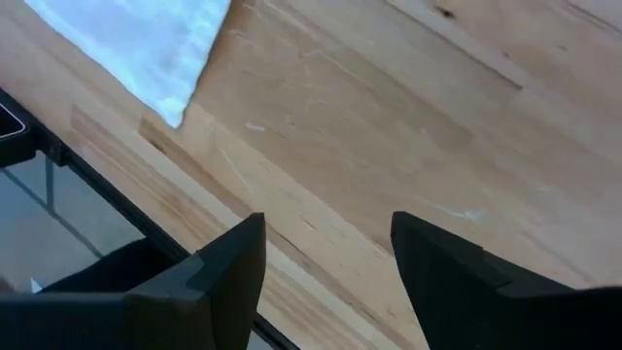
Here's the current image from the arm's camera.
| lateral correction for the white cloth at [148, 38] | Left |
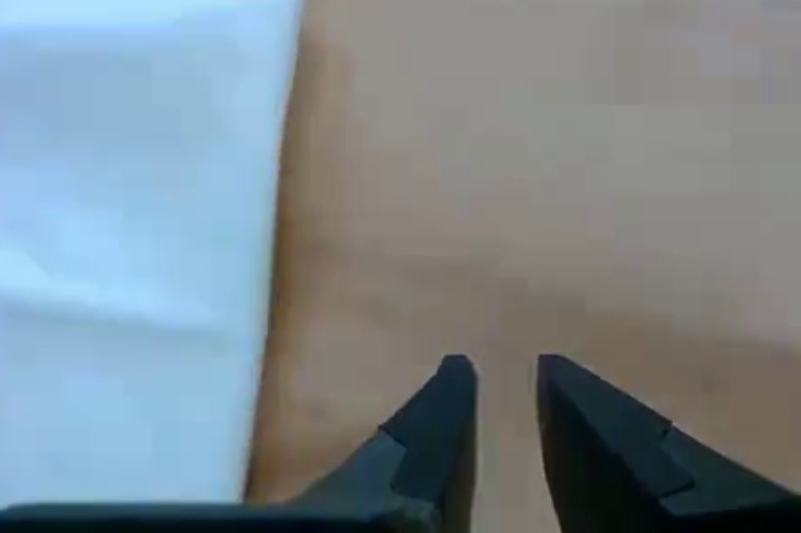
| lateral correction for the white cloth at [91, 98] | Left |
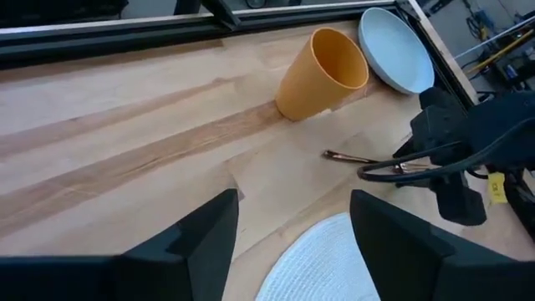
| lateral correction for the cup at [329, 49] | Right |
